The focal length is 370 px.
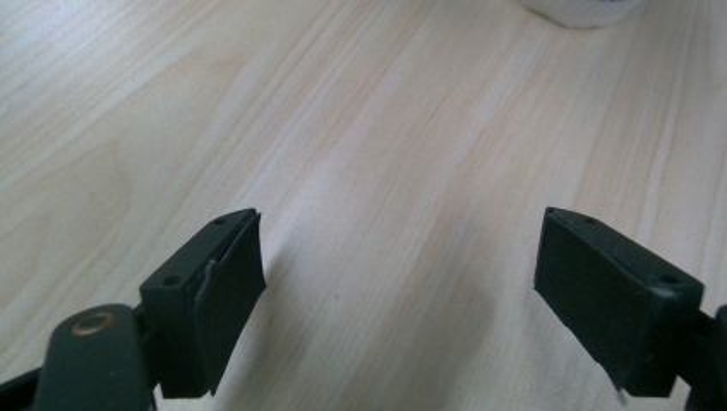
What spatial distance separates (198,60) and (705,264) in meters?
0.195

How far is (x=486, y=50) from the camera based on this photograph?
154 mm

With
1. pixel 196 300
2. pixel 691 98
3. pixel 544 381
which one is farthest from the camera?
pixel 691 98

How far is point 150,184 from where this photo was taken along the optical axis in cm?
12.3

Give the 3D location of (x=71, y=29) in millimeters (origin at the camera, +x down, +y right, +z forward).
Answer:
(-70, -116, 146)

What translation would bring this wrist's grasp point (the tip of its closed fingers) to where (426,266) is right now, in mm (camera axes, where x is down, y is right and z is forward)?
(12, 10, 5)

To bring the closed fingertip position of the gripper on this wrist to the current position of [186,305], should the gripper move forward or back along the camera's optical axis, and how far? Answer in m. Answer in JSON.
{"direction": "back", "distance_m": 0.051}

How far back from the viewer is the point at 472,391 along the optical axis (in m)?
0.106

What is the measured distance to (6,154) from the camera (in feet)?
0.407

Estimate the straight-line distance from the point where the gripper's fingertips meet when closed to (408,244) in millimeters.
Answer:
10

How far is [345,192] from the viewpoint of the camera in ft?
0.415

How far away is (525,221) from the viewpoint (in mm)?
126

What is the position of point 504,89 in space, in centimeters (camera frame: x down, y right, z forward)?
(-4.6, 5.6, 14.7)

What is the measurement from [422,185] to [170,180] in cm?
8.5

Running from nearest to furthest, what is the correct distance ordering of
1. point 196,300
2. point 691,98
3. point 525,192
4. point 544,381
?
point 196,300 → point 544,381 → point 525,192 → point 691,98

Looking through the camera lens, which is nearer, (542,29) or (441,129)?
(441,129)

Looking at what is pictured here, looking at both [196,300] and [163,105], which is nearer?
[196,300]

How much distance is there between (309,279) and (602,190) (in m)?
0.107

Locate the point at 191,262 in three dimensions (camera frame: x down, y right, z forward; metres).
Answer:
(0.011, -0.032, 0.069)

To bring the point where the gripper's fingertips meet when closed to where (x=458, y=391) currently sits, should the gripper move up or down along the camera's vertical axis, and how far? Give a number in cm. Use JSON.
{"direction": "down", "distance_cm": 4.5}

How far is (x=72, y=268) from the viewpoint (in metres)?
0.111

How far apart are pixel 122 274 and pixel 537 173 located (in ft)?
0.462

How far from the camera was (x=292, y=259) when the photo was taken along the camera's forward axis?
117mm

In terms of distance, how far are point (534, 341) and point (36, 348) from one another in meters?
0.143

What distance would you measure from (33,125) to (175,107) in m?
0.048

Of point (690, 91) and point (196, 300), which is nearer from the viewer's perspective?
point (196, 300)

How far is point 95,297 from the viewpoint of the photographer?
0.357 ft
